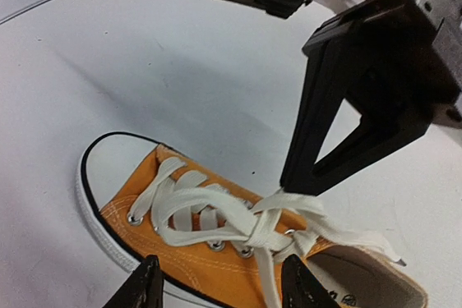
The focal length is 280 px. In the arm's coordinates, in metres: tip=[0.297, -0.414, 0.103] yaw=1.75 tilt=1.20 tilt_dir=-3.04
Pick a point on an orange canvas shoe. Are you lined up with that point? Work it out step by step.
Orange canvas shoe: pixel (221, 240)
Going straight down, the gripper lands at: (202, 289)
Gap right in the picture: about 0.006 m
Gap up in the picture: about 0.023 m
Picture right, in the arm's axes = (cos(yaw), sin(yaw)) = (cos(1.75), sin(1.75)) = (-0.178, 0.984)
Picture up, in the arm's axes = (-sin(yaw), cos(yaw)) = (-0.984, -0.178)
Move = gap right * picture right + gap up * picture up = 0.006 * (-0.178, 0.984) + 0.023 * (-0.984, -0.178) = (-0.024, 0.002) m
Target = tip + move = (0.297, -0.414) + (-0.024, 0.002) = (0.273, -0.412) m
Length of the move = sqrt((-0.024)^2 + 0.002^2) = 0.024 m
Lined up (within 0.02 m)? 0.024 >= 0.02, so no
